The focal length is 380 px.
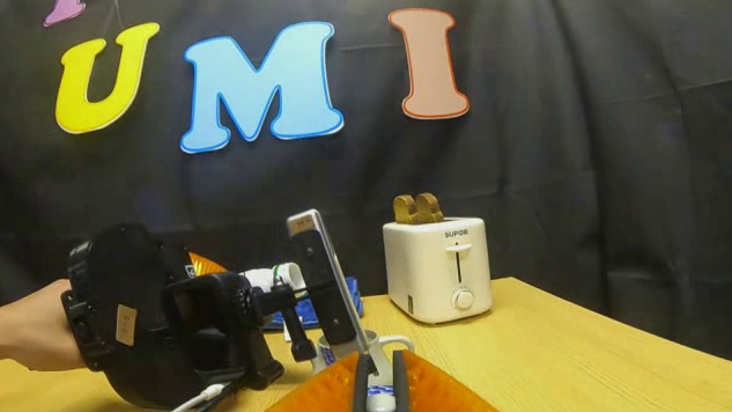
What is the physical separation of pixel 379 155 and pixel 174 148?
1.467 feet

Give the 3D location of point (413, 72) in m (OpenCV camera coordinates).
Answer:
(0.105, -0.334, 0.759)

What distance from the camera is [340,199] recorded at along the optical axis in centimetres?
74.0

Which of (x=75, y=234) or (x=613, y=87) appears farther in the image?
(x=75, y=234)

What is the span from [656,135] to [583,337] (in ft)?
1.465

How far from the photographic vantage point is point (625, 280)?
21.81 inches

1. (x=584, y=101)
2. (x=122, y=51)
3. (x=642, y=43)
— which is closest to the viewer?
(x=642, y=43)

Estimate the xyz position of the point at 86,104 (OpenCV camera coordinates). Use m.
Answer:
(-0.685, -0.274, 0.671)

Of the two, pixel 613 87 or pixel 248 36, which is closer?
pixel 613 87

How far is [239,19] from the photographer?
2.460 feet

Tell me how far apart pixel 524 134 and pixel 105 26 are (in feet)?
3.795

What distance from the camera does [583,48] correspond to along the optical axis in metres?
0.627

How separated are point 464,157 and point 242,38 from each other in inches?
23.54

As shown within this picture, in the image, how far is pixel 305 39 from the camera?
746 millimetres

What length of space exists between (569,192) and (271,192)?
61.2 centimetres

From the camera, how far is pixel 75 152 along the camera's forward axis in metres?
0.677

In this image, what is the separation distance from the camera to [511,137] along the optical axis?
0.752 metres

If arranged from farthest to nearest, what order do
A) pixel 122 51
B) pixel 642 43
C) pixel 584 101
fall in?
pixel 122 51, pixel 584 101, pixel 642 43

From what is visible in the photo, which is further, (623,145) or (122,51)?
(122,51)

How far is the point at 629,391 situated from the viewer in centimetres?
20.5

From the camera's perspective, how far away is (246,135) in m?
0.718

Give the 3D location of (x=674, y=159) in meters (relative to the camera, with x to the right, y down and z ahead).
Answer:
(0.539, -0.088, 0.468)

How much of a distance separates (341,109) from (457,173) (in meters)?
0.288
